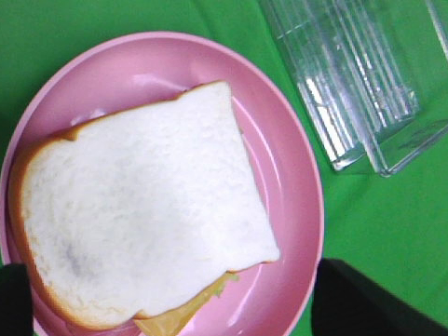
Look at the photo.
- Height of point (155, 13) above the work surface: 0.0 cm
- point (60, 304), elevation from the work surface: 4.9 cm
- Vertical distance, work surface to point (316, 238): 2.9 cm
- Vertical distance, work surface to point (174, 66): 1.7 cm
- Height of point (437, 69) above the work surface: 3.2 cm
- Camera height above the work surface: 26.3 cm
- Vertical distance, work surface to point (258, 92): 2.6 cm
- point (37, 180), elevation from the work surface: 5.3 cm
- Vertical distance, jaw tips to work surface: 15.3 cm
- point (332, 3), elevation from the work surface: 0.0 cm
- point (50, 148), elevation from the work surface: 5.3 cm
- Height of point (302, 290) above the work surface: 2.7 cm
